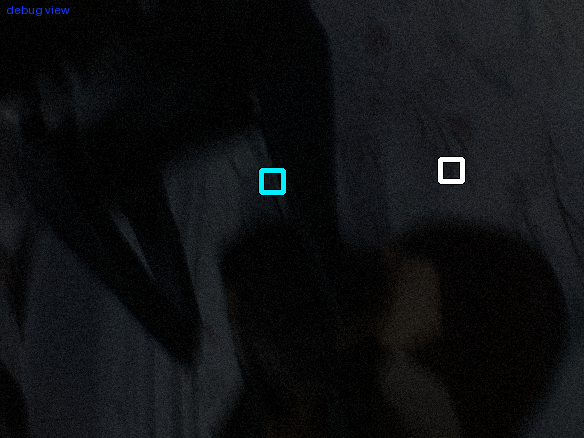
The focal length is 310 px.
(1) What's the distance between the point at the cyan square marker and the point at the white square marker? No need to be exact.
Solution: 9cm.
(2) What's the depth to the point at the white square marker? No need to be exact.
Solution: 11cm.
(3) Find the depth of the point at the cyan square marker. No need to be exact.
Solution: 16cm.
